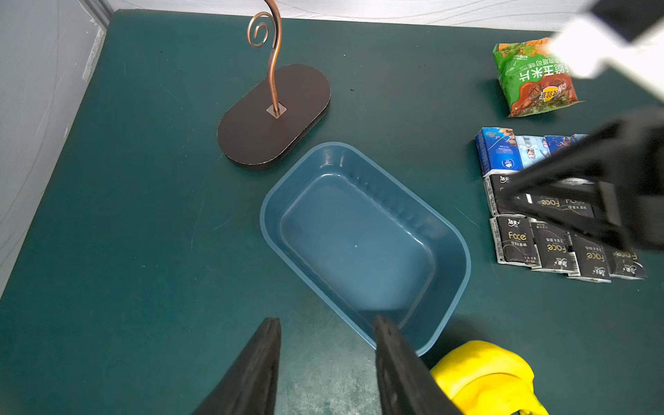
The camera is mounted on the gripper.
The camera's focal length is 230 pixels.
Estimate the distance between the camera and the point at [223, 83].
The depth is 0.418 m.
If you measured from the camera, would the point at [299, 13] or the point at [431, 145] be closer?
Going with the point at [431, 145].
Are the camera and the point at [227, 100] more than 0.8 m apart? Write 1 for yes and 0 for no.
0
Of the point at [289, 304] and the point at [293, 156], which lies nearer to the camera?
The point at [289, 304] is in front.
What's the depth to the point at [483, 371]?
The point at [483, 371] sits about 0.240 m away.
